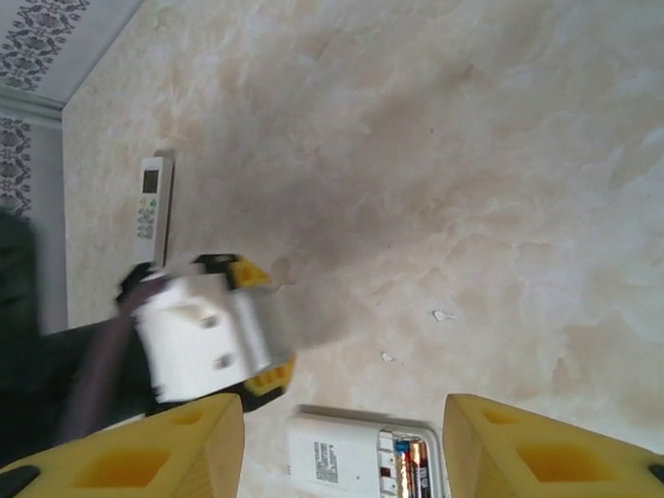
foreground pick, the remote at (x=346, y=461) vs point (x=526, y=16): Point (x=526, y=16)
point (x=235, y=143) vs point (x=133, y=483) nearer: Point (x=133, y=483)
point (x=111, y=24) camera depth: 69.5 cm
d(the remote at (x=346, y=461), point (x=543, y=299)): 17.1 cm
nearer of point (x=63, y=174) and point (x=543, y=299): Point (x=543, y=299)
